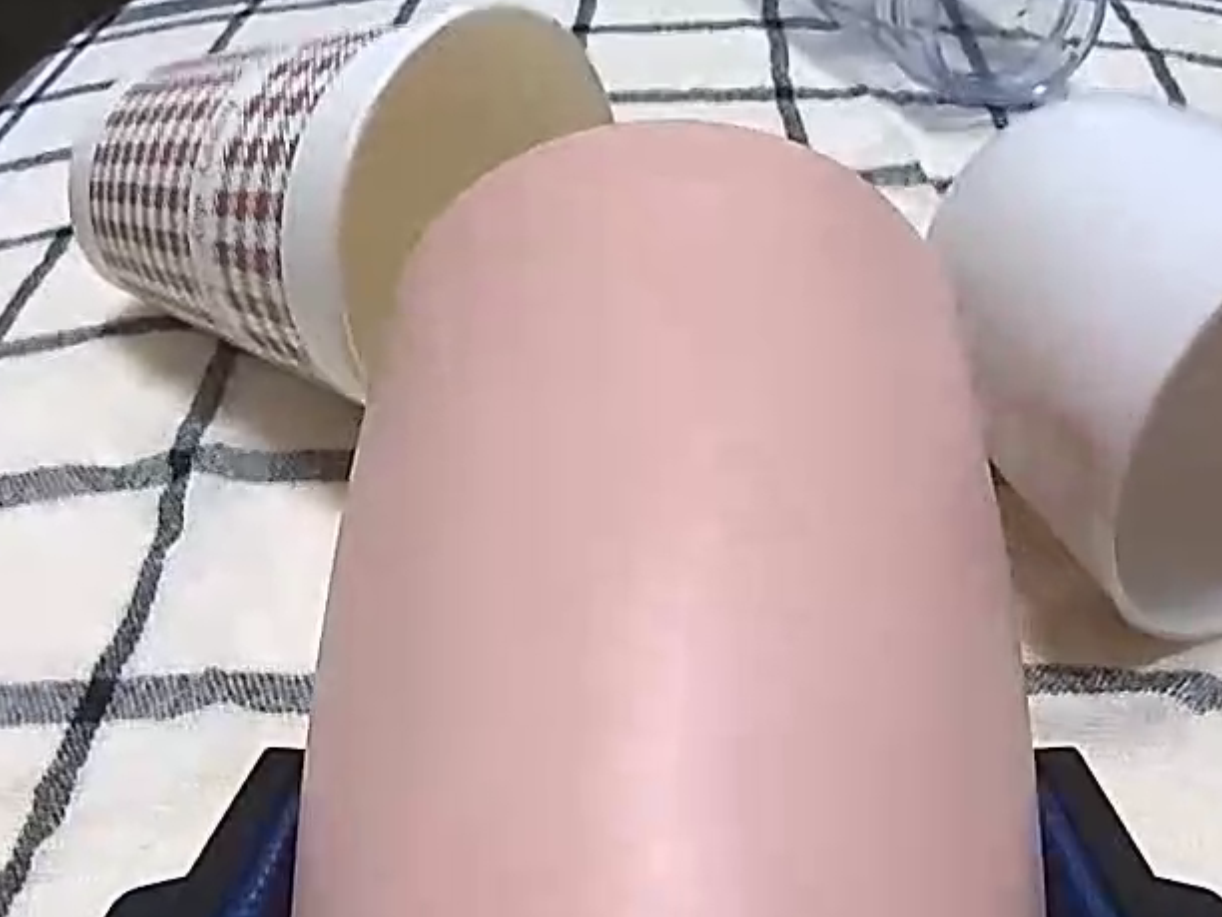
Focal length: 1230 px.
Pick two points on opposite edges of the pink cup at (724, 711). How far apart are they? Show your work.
Real size ≈ 5.9 cm
Edge pixels: (314, 711), (1025, 711)
Apparent size = 1025 − 314 = 711 px
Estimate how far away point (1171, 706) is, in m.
0.160
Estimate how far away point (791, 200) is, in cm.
12.2
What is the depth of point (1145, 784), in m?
0.150
